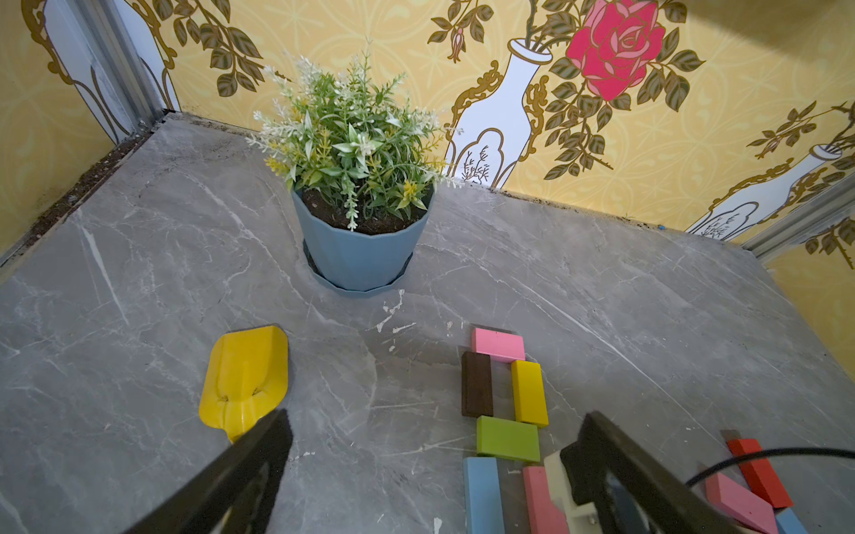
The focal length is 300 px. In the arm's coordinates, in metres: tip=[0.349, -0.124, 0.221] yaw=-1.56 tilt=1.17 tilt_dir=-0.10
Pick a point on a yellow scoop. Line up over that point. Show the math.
Yellow scoop: at (245, 377)
Spot straight below the gripper: (367, 484)
Error right in the image ≈ -0.115 m
Error up in the image ≈ 0.066 m
Image right, in the arm's axes = (cos(yaw), sin(yaw)) = (cos(-1.56), sin(-1.56)) = (0.011, -1.000)
Image up, in the arm's axes = (-sin(yaw), cos(yaw)) = (1.000, 0.011)
Move = error right × image right + error up × image up = -0.115 × (0.011, -1.000) + 0.066 × (1.000, 0.011) = (0.065, 0.116) m
Target = tip + move = (0.349, -0.124) + (0.065, 0.116) = (0.414, -0.008) m
Length of the move = √(0.065² + 0.116²) = 0.133 m
Already lined up (within 0.02 m)? 0.133 ≥ 0.02, so no
